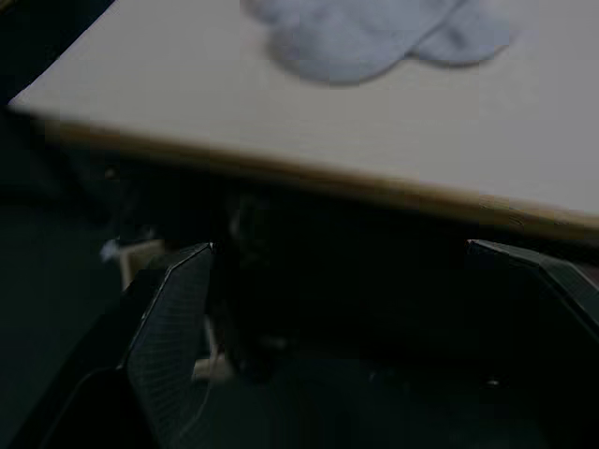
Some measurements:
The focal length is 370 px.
Give me the direct distance from the socks near (374,34) to the point at (358,376). Report lengths in mm. Tell me briefly.
Looks like 757 mm.
The socks near (374,34) vs the point at (419,216): is the first one nearer the camera? Answer yes or no.
No
Say how far the point at (419,216) is from the point at (260,55). Report lengths in mm. Tell me briefly.
Around 152 mm, point to point.
Where along the depth axis is the point at (260,55), counting from the camera (mm)? Tell me briefly.
It's 249 mm away.
